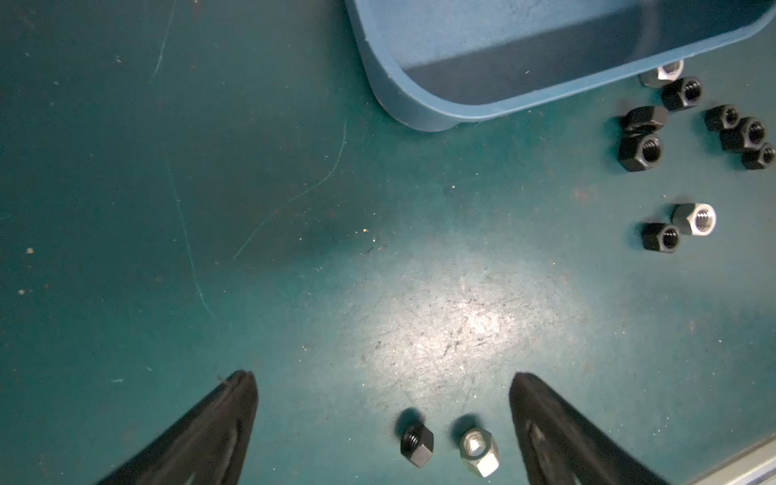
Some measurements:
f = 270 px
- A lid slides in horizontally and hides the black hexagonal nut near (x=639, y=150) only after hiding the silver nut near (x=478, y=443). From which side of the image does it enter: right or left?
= left
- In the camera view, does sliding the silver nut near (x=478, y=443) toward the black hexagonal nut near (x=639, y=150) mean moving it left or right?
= right
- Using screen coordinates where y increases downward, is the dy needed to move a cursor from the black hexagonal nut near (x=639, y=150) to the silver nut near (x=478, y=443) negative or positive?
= positive
